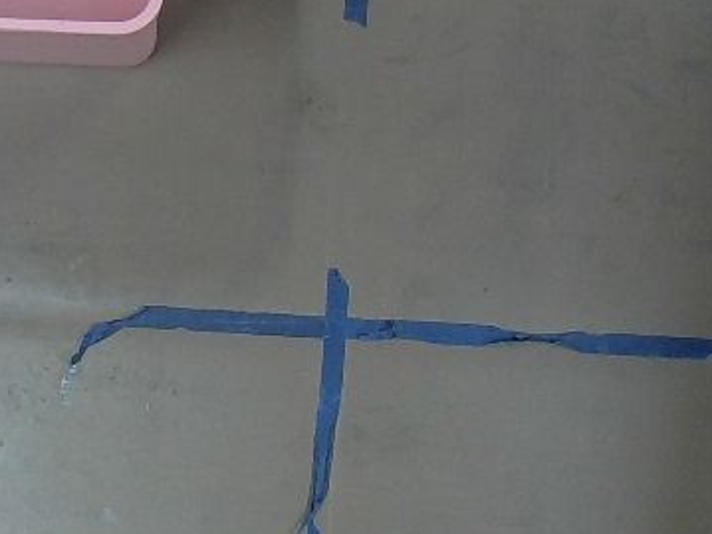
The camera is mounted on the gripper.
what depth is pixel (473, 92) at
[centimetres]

It's about 42.5 cm away.

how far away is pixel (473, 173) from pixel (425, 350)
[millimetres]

approx 82 mm

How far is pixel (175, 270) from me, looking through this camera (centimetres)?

40.7 cm from the camera.

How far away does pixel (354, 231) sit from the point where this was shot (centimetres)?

41.9 cm.

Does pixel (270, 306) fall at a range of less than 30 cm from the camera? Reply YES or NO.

NO

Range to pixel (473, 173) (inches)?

Looks like 16.8 in.

